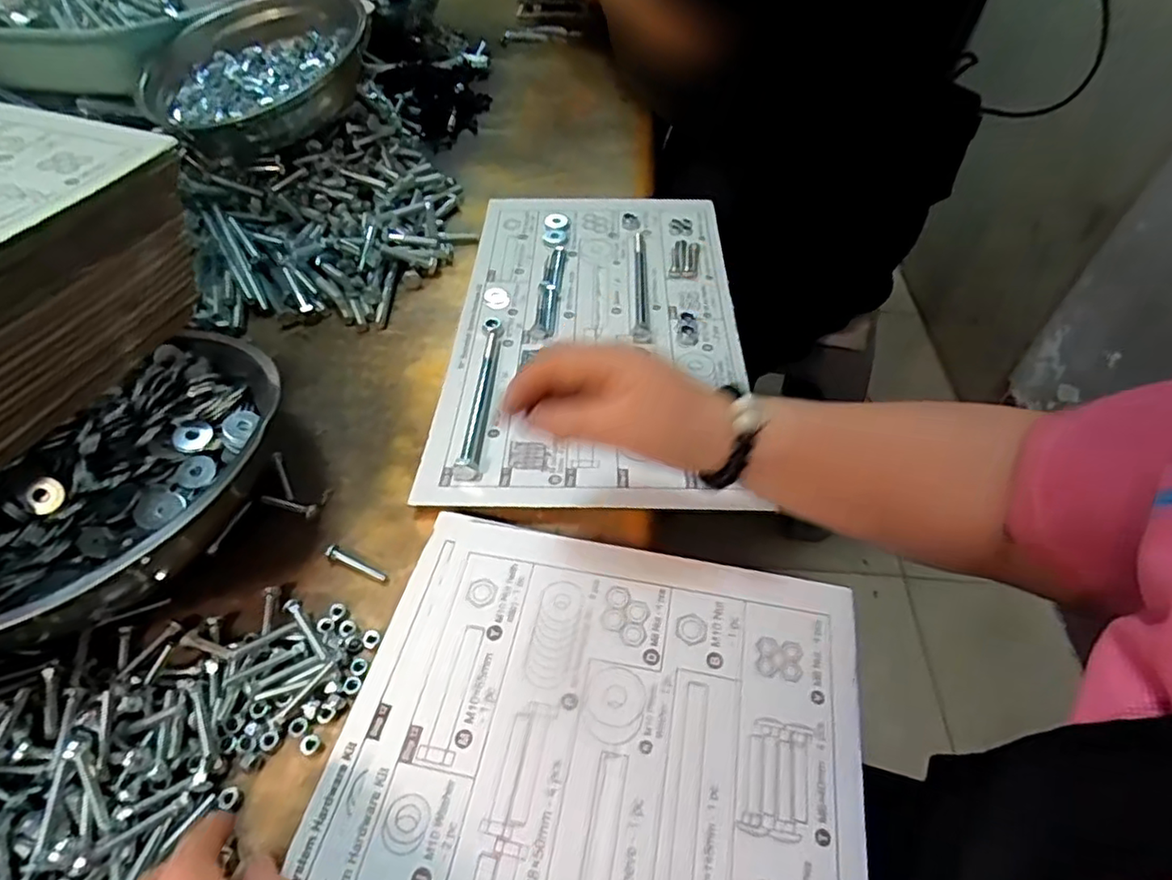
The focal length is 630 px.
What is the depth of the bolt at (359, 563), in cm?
38.9
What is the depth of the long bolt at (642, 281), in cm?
57.0
